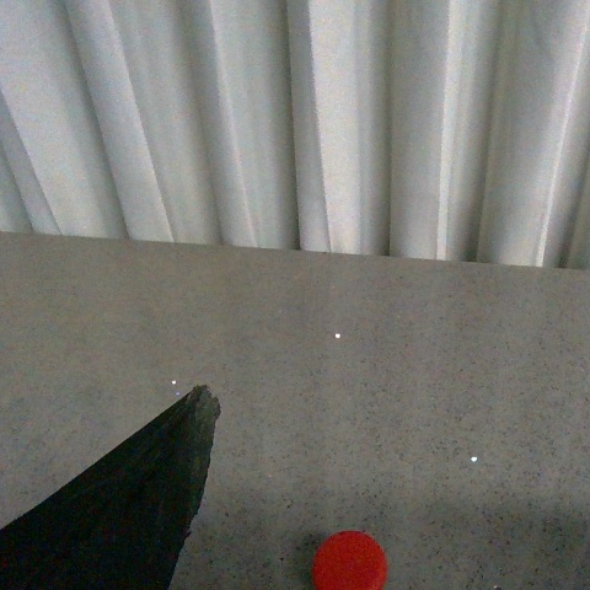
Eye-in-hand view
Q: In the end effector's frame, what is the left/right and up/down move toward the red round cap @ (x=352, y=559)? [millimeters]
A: left 15 millimeters and down 173 millimeters
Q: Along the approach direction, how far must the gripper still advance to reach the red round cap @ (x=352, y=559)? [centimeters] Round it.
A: around 8 centimeters
